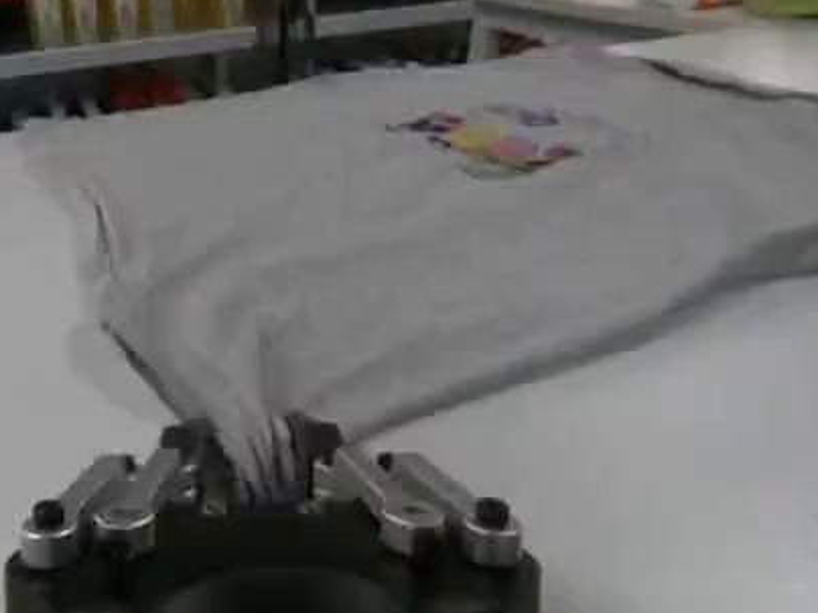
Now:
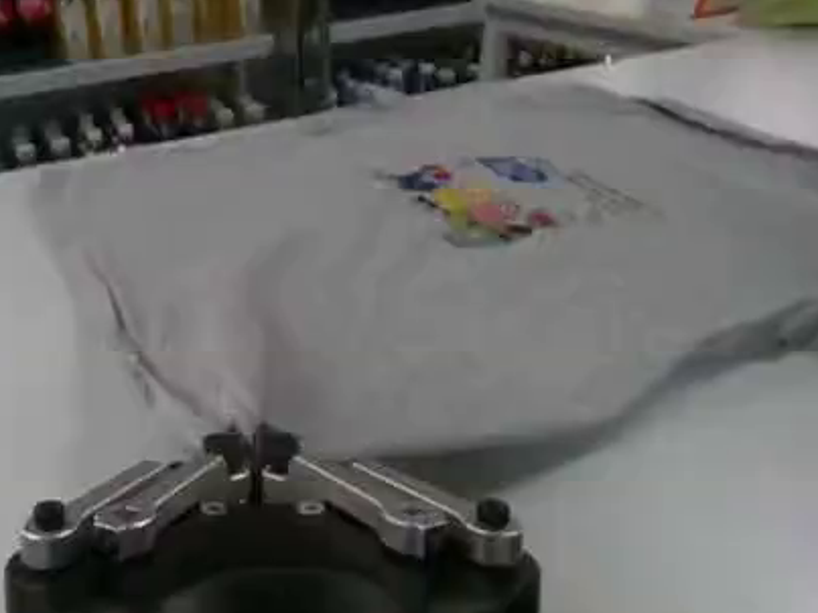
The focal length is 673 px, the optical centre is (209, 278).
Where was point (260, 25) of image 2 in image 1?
[243, 16]
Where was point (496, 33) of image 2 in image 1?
[485, 30]
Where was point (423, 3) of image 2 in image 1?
out of view
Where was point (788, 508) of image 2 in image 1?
out of view
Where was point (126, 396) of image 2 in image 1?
[91, 379]
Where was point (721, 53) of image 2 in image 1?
[734, 39]
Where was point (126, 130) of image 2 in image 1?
hidden
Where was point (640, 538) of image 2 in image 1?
[807, 569]
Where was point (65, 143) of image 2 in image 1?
hidden
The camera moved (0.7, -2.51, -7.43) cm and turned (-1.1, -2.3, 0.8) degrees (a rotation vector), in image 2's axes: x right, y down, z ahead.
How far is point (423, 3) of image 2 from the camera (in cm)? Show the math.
Same point in image 1: out of view, so can't triangulate
Depth ≈ 147.3 cm
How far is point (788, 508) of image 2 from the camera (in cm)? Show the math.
Same point in image 1: out of view, so can't triangulate
Depth ≈ 25.2 cm
